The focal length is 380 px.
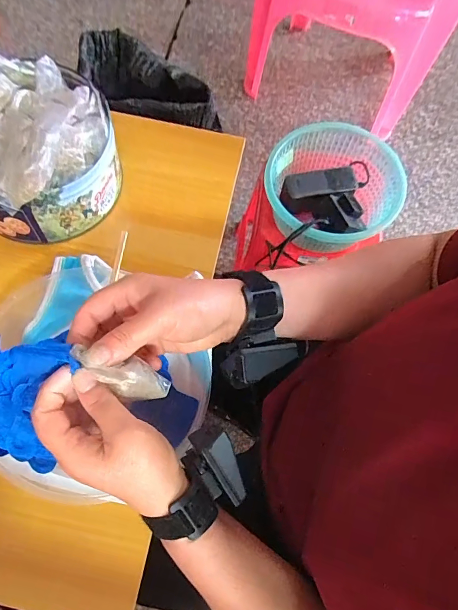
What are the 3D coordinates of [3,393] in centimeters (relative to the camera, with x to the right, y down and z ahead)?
(-21.7, 8.8, 33.0)

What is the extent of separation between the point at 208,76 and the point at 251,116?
177 mm

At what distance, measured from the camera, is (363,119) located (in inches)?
51.28

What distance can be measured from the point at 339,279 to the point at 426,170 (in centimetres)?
101.1

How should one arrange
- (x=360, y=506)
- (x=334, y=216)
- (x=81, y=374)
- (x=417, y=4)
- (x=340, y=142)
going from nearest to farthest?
(x=360, y=506)
(x=81, y=374)
(x=334, y=216)
(x=340, y=142)
(x=417, y=4)

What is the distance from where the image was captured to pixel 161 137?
54.5 centimetres

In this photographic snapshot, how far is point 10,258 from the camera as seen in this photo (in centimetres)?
44.4

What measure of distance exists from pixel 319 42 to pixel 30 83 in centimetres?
110.4

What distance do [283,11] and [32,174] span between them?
959 mm

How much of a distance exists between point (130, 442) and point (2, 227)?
0.329 meters

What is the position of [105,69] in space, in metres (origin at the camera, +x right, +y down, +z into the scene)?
(-0.256, -0.440, 0.860)

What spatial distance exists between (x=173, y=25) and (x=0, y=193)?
1.183 metres

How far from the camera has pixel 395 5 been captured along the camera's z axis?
1022mm

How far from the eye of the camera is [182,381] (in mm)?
391

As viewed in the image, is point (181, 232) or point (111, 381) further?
point (181, 232)

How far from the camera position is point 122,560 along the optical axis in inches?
12.25

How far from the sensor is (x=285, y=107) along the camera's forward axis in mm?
1261

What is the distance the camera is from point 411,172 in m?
1.211

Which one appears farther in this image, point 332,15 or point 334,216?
point 332,15

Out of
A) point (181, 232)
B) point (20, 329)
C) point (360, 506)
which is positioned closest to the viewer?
point (360, 506)

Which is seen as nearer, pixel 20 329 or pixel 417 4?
pixel 20 329

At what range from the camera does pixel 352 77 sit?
1316 mm

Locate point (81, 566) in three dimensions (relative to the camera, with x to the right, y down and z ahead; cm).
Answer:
(-14.4, 25.6, 30.6)
